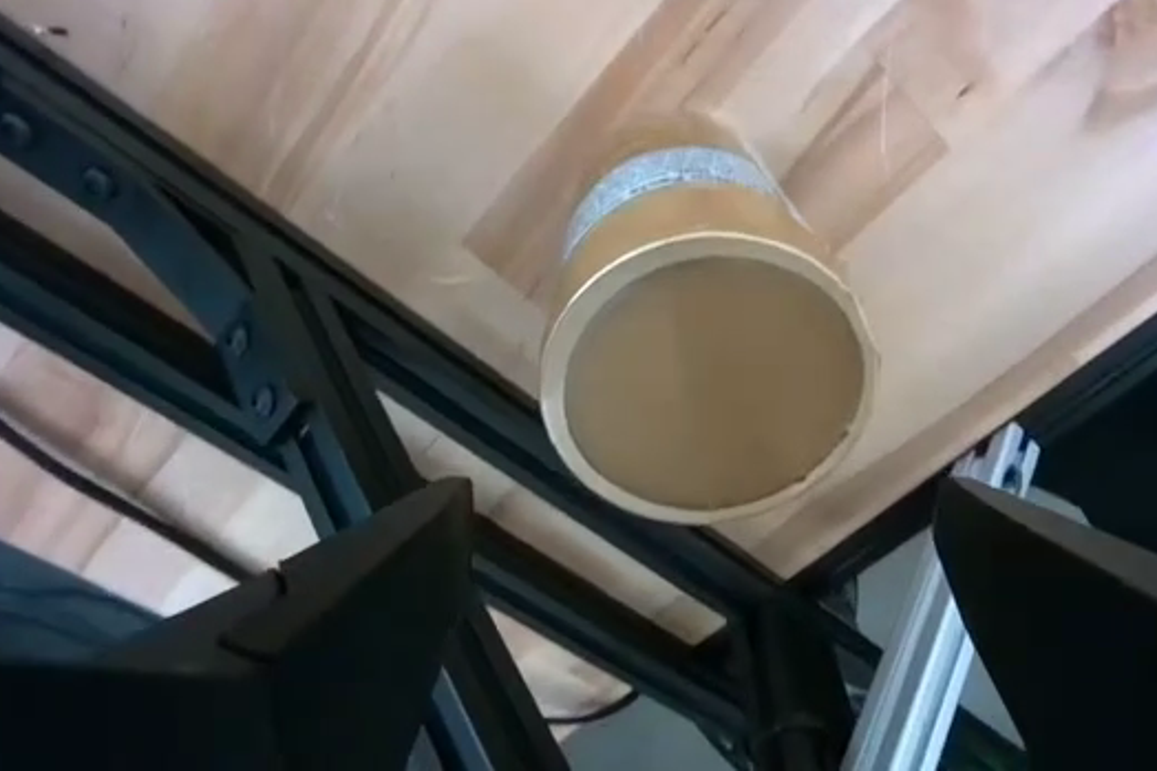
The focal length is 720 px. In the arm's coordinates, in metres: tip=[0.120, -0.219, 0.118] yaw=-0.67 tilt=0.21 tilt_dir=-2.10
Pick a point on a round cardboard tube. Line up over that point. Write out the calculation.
Round cardboard tube: pixel (701, 319)
Going straight down, the gripper lands at: (699, 431)
Offset right in the picture ≈ 0.000 m
Offset up in the picture ≈ 0.021 m
Picture right, in the arm's axes = (cos(yaw), sin(yaw)) = (cos(-0.67), sin(-0.67)) = (0.784, -0.621)
Picture up, in the arm's axes = (-sin(yaw), cos(yaw)) = (0.621, 0.784)
Move = offset right × picture right + offset up × picture up = 0.000 × (0.784, -0.621) + 0.021 × (0.621, 0.784) = (0.013, 0.016) m
New position = tip + move = (0.120, -0.219) + (0.013, 0.016) = (0.133, -0.203) m
Distance to move = √(0.013² + 0.016²) = 0.021 m
Lined up before moving (within 0.02 m)? 0.021 ≥ 0.02, so no
